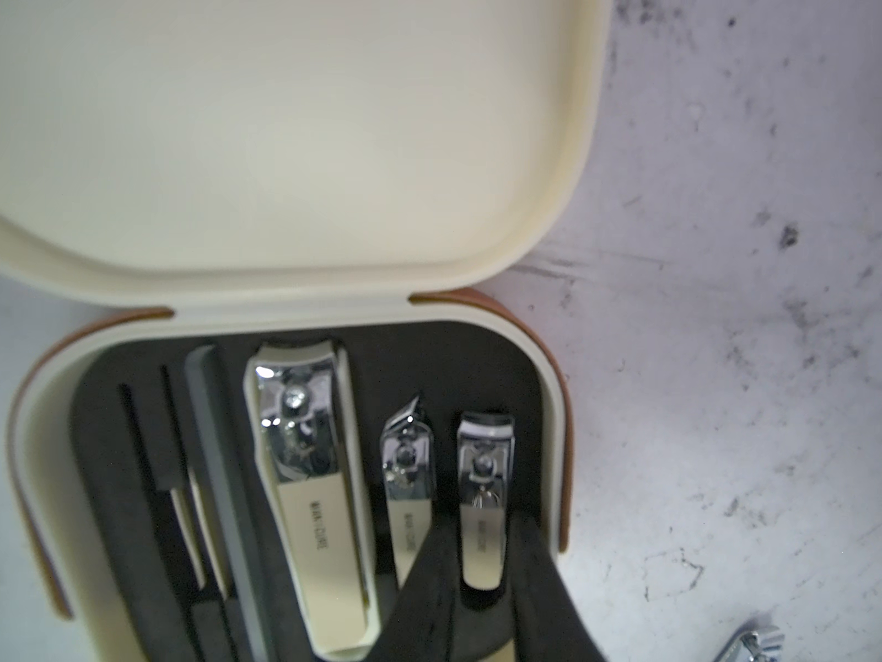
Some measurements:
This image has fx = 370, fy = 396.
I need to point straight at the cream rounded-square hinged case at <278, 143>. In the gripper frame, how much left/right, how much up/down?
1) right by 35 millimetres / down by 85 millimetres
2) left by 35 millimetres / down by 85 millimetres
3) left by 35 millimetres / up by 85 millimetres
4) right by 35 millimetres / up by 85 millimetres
3
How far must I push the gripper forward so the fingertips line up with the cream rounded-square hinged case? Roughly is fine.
7 millimetres
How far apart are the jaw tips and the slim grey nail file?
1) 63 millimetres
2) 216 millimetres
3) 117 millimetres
1
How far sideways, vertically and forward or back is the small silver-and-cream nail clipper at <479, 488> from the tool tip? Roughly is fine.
Left by 1 millimetre / up by 18 millimetres / back by 2 millimetres
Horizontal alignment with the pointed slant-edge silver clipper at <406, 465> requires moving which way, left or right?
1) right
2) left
2
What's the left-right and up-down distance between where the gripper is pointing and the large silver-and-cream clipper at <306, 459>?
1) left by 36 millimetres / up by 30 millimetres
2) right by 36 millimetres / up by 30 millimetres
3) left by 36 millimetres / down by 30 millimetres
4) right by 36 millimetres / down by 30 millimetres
1
